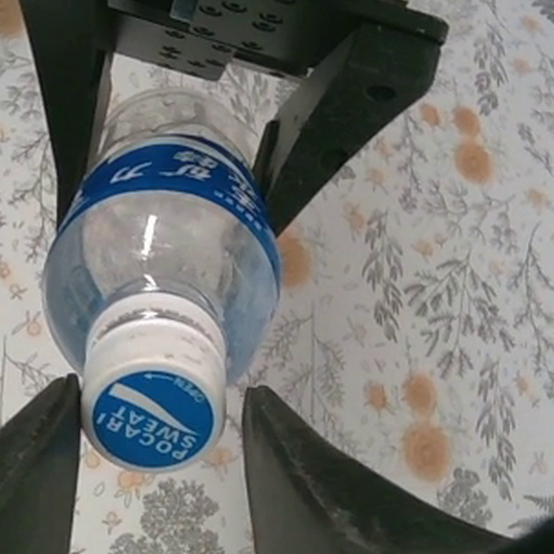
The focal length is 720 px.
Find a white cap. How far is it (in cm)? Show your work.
Pixel: (156, 348)
Edges: (154, 293), (154, 470)
Span in pixels = 470 - 293 = 177 px
True span ≈ 3.7 cm
Depth = focal length · true span / span in pixels = 720 · 3.7 / 177 = 15.1 cm
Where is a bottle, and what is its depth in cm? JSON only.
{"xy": [159, 284], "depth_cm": 16.0}
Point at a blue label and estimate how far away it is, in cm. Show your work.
Pixel: (152, 415)
Edges: (94, 420), (214, 420)
Span in pixels = 214 - 94 = 120 px
True span ≈ 2.4 cm
Depth = focal length · true span / span in pixels = 720 · 2.4 / 120 = 14.4 cm
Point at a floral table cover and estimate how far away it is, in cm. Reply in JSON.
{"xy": [498, 328], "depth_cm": 57.1}
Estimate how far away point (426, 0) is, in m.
0.66
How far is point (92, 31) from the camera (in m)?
0.19
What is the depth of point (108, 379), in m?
0.14
